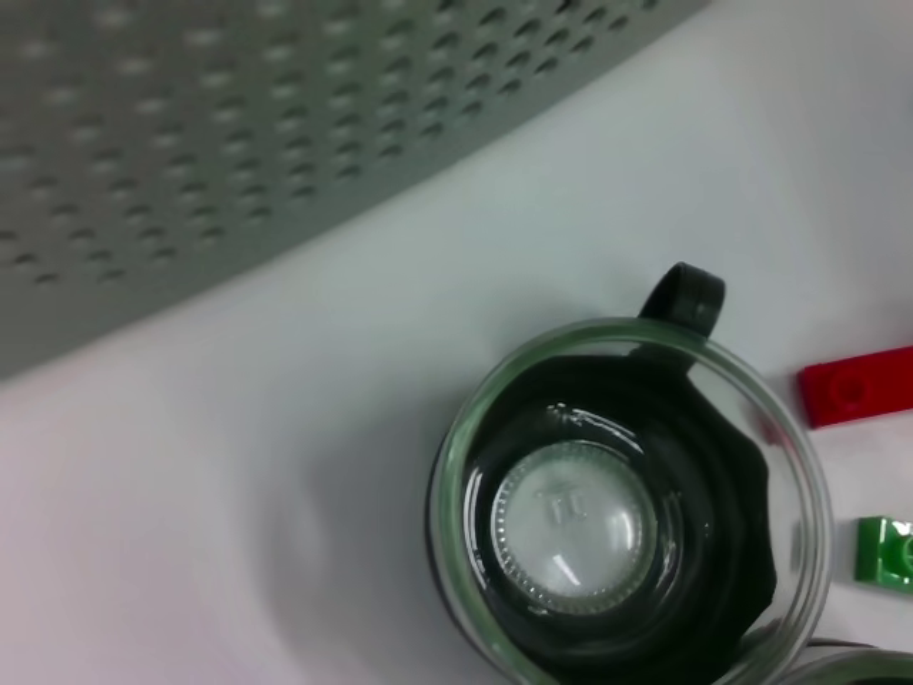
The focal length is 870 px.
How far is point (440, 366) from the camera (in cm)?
21.3
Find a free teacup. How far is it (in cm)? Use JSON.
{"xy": [628, 500], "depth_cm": 20.3}
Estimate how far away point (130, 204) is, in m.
0.155
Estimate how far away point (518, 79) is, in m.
0.195
